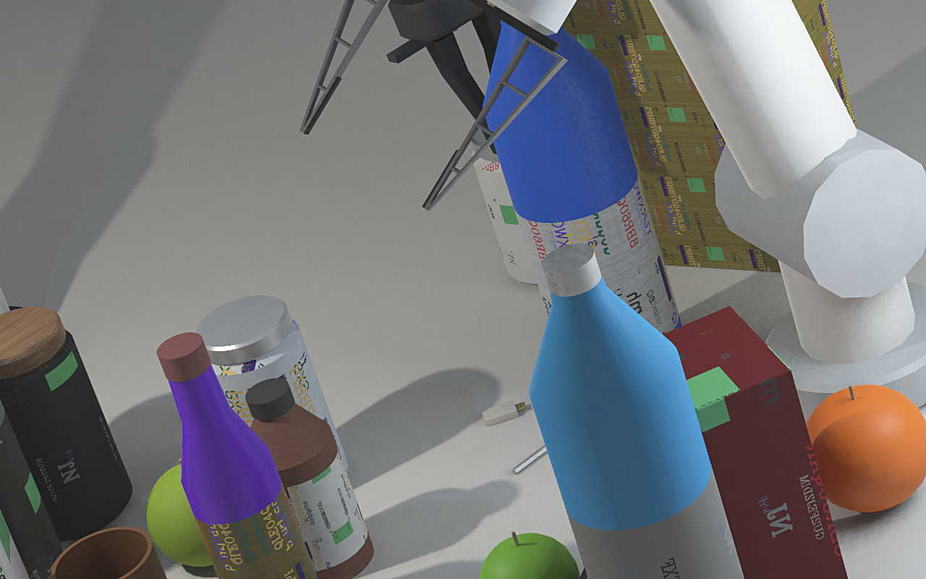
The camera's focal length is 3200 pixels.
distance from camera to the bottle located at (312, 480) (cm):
210
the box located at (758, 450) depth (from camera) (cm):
190
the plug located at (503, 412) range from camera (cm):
225
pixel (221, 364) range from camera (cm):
217
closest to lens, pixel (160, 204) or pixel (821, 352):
pixel (821, 352)
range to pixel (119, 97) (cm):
293
